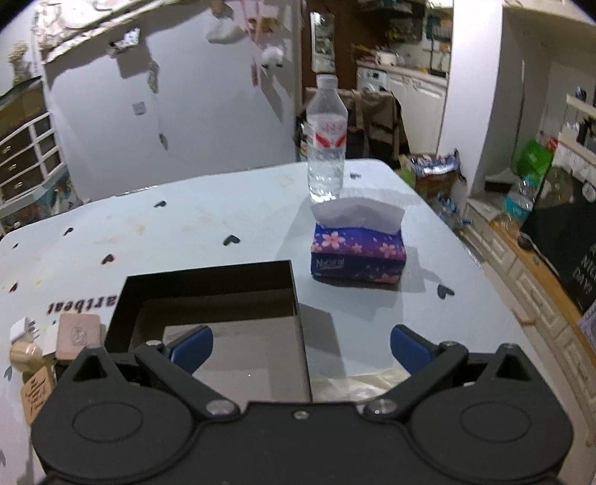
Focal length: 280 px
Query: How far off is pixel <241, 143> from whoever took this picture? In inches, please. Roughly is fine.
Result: About 42 inches.
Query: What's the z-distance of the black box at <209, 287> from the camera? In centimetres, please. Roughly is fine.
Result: About 30 centimetres.
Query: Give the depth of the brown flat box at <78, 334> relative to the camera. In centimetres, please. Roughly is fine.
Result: About 25 centimetres.
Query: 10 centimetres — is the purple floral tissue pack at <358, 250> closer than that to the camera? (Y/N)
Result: N.
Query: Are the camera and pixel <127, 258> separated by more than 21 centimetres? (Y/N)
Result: Y.
